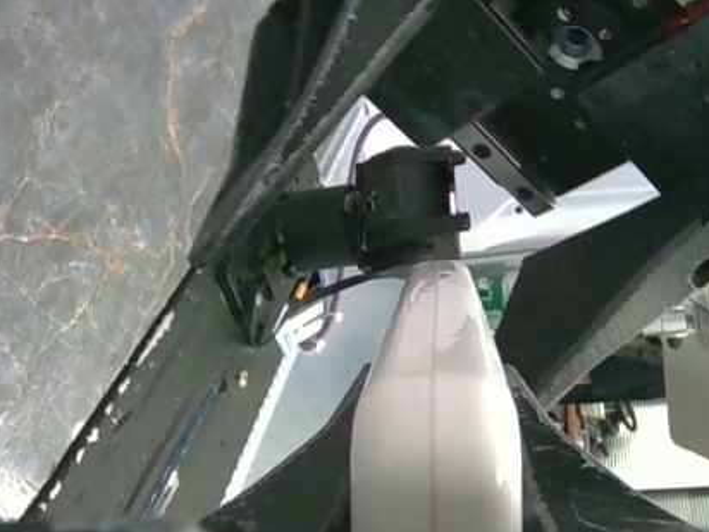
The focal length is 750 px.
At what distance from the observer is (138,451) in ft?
1.322

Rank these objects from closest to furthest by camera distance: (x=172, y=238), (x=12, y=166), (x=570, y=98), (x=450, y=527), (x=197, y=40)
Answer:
1. (x=450, y=527)
2. (x=570, y=98)
3. (x=12, y=166)
4. (x=172, y=238)
5. (x=197, y=40)

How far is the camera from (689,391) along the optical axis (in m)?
1.088

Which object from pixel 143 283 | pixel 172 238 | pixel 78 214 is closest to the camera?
pixel 78 214

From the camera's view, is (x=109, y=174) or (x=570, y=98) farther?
(x=109, y=174)

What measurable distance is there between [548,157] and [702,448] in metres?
1.029

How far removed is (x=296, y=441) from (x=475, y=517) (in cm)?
51.6

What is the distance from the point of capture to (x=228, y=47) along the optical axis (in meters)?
0.552

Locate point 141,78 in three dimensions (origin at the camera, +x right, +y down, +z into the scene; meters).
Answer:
(-0.121, -0.108, 0.449)

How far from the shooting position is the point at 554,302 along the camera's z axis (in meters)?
0.204

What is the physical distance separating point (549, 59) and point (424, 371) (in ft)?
0.428

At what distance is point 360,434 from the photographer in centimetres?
8.0

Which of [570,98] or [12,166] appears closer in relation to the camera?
[570,98]

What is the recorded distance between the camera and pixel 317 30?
17.8cm

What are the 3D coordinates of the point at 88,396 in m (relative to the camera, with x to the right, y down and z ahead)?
(-0.126, 0.063, 0.375)

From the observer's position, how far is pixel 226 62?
54.6 centimetres

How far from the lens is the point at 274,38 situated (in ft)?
0.648

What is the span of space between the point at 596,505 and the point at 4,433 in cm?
30.6

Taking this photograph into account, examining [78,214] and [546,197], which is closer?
[546,197]

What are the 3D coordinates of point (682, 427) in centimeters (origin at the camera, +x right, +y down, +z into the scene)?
(51.9, 25.7, 111.7)

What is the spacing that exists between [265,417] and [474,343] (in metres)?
0.455

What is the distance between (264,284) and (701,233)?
39.0 cm

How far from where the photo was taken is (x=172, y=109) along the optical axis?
47.4 cm
